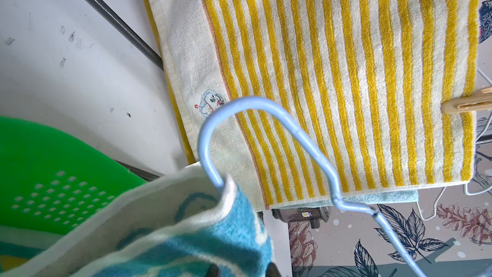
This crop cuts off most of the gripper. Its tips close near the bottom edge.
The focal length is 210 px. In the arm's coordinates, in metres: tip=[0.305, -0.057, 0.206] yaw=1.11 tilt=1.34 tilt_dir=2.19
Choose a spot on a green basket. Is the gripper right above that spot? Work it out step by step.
Green basket: pixel (31, 180)
Spot straight below the gripper: (242, 271)
Gap right in the image ≈ -0.049 m
Gap up in the image ≈ 0.052 m
Image right, in the arm's axes = (cos(yaw), sin(yaw)) = (cos(1.11), sin(1.11)) = (0.445, 0.896)
Image up, in the arm's axes = (-sin(yaw), cos(yaw)) = (-0.896, 0.445)
Move = gap right * image right + gap up * image up = -0.049 * (0.445, 0.896) + 0.052 * (-0.896, 0.445) = (-0.068, -0.021) m
Target = tip + move = (0.305, -0.057) + (-0.068, -0.021) = (0.237, -0.078) m
Length of the move = sqrt((-0.068)^2 + (-0.021)^2) = 0.071 m
Lined up (within 0.02 m)? 0.071 >= 0.02, so no
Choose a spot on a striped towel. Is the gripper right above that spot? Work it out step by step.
Striped towel: pixel (359, 51)
Spot straight below the gripper: (242, 271)
Gap right in the image ≈ 0.066 m
Gap up in the image ≈ 0.184 m
Image right, in the arm's axes = (cos(yaw), sin(yaw)) = (cos(1.11), sin(1.11)) = (0.445, 0.896)
Image up, in the arm's axes = (-sin(yaw), cos(yaw)) = (-0.896, 0.445)
Move = gap right * image right + gap up * image up = 0.066 * (0.445, 0.896) + 0.184 * (-0.896, 0.445) = (-0.135, 0.141) m
Target = tip + move = (0.305, -0.057) + (-0.135, 0.141) = (0.170, 0.084) m
Length of the move = sqrt((-0.135)^2 + 0.141^2) = 0.195 m
Lined up (within 0.02 m)? 0.195 >= 0.02, so no
